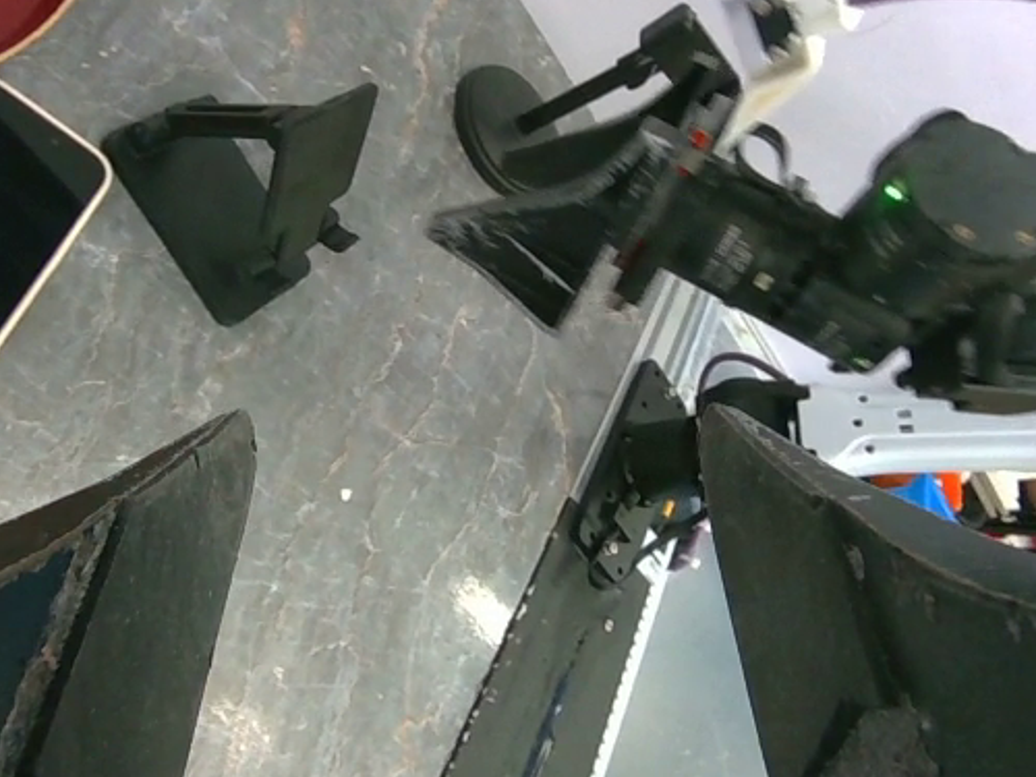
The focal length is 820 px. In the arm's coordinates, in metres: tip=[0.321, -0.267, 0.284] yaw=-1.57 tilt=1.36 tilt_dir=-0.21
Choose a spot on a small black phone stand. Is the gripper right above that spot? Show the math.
Small black phone stand: at (239, 235)
Where the gripper would land: (21, 550)
Gap right in the picture ≈ 0.076 m
Gap up in the picture ≈ 0.175 m
Picture right, in the arm's axes = (cos(yaw), sin(yaw)) = (cos(-1.57), sin(-1.57)) = (0.001, -1.000)
Picture up, in the arm's axes = (-sin(yaw), cos(yaw)) = (1.000, 0.001)
Move = gap right × picture right + gap up × picture up = 0.076 × (0.001, -1.000) + 0.175 × (1.000, 0.001) = (0.175, -0.076) m
New position = tip + move = (0.321, -0.267) + (0.175, -0.076) = (0.496, -0.343) m
Length of the move = √(0.175² + (-0.076)²) = 0.191 m
Lined up (within 0.02 m)? 0.191 ≥ 0.02, so no
